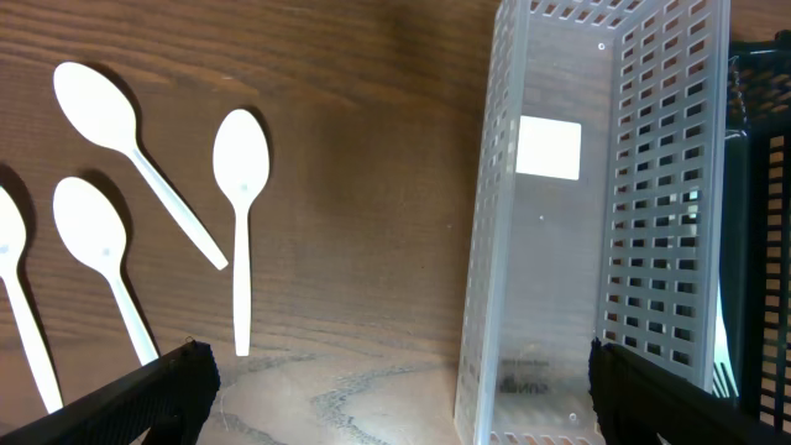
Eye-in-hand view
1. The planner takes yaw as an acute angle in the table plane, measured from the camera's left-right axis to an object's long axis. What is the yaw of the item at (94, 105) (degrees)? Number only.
46
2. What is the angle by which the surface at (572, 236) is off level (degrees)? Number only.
0
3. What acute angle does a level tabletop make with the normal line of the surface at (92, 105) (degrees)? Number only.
85
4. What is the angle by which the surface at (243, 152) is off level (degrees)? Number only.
3
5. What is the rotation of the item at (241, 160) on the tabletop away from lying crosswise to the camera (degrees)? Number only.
89
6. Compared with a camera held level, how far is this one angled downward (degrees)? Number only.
83
